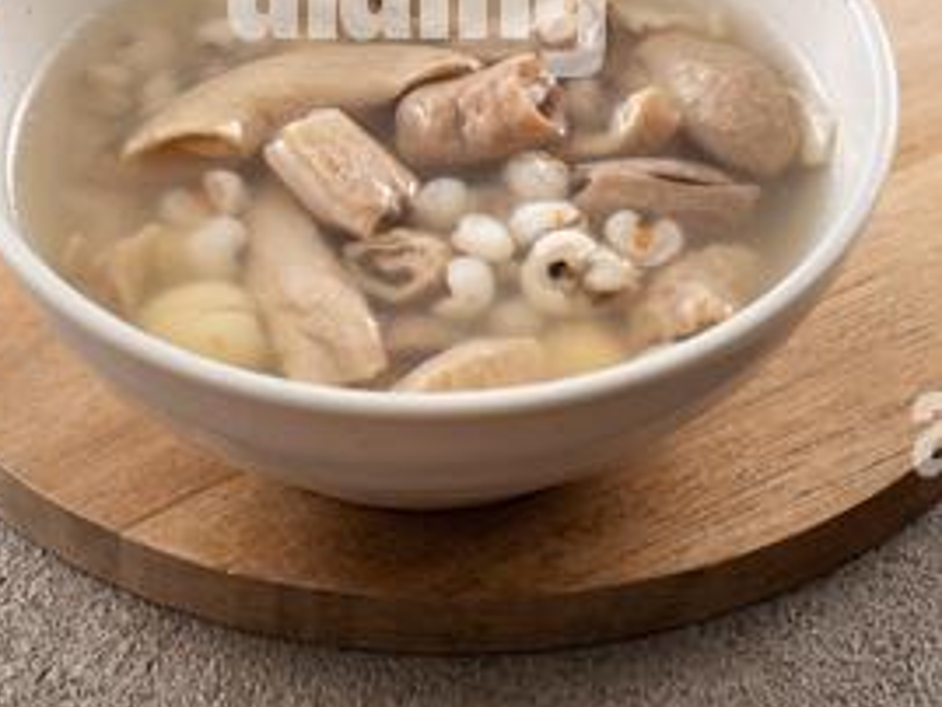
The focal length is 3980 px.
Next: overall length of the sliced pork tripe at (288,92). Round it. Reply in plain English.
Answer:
around 6 centimetres
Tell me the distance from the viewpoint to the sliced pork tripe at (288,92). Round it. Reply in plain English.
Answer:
About 70 centimetres from the camera.
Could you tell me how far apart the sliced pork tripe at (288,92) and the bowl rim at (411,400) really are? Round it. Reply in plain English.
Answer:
Straight line: 10 centimetres.
